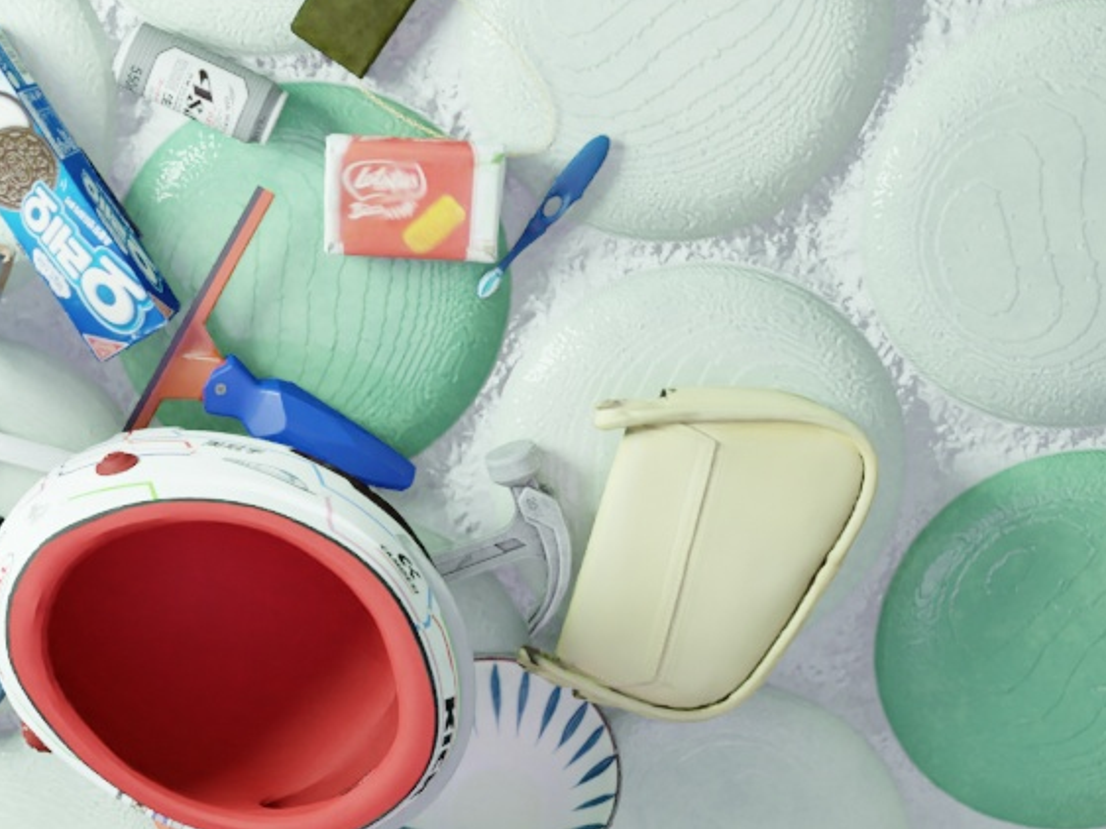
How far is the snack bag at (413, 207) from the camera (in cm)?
115.2
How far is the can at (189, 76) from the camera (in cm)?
114.4
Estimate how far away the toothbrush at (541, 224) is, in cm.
116.2
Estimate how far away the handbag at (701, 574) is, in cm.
116.9
